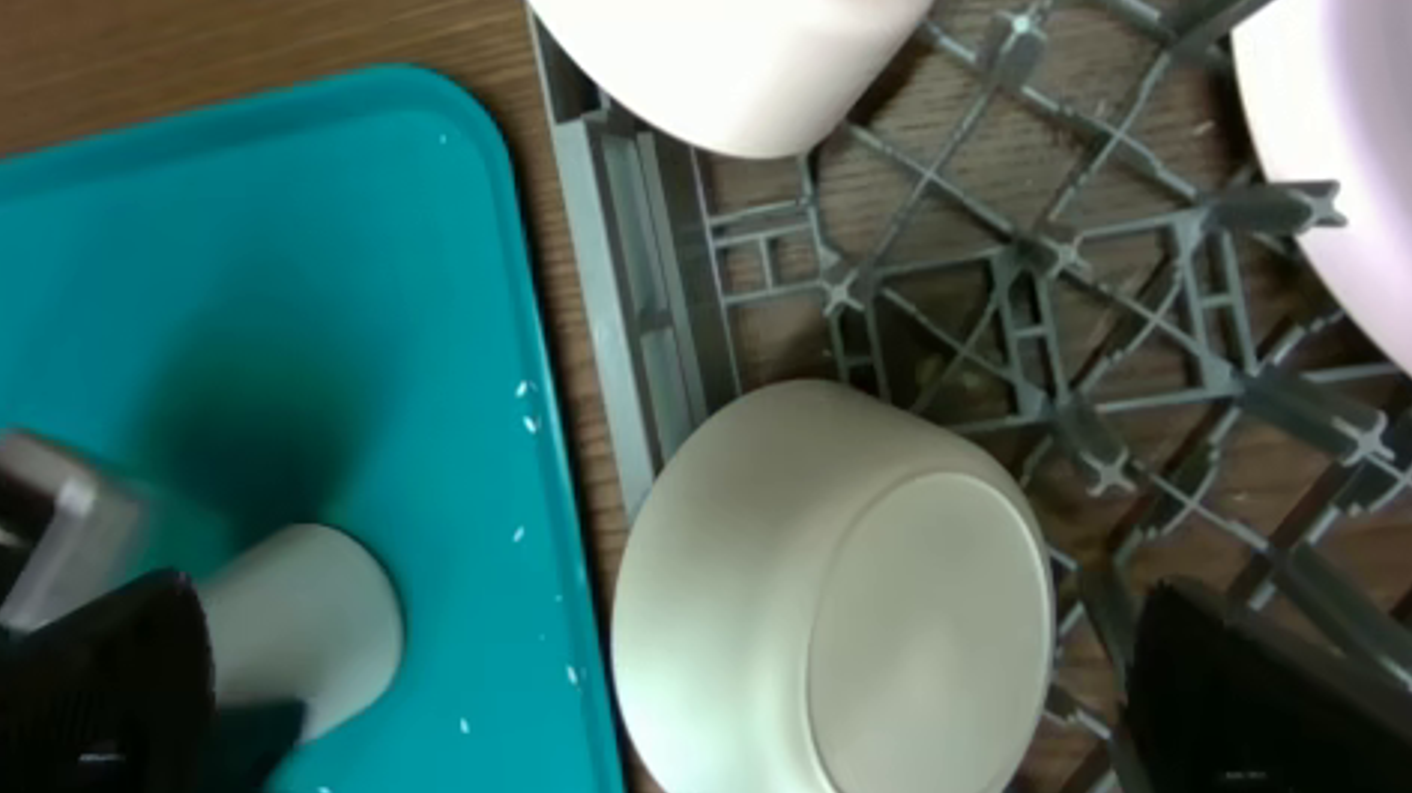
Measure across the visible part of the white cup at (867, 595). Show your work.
Physical size ≈ 10.8 cm
Edge pixels: (617, 595), (1051, 595)
Size in pixels = 1051 − 617 = 434 px
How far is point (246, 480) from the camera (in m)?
0.389
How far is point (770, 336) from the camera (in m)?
0.320
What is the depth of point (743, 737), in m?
0.209
